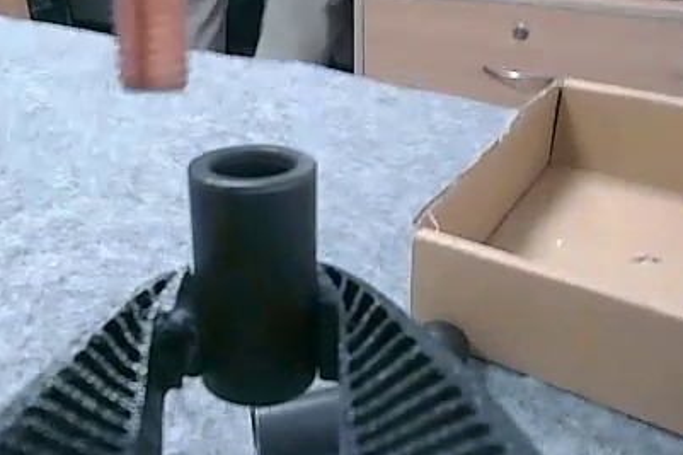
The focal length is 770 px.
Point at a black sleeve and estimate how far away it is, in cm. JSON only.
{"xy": [251, 254], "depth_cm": 11.3}
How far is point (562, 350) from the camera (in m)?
0.229
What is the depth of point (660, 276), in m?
0.282
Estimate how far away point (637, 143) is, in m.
0.332
